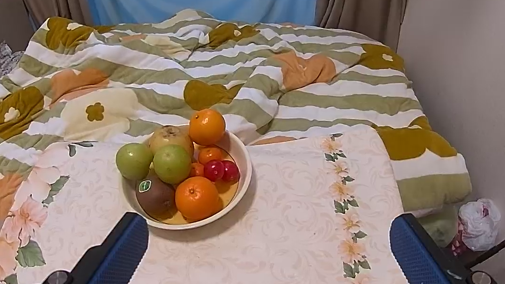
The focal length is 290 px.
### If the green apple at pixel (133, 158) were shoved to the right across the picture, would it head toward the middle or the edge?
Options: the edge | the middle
the middle

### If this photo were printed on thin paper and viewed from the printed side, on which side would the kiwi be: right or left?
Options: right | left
left

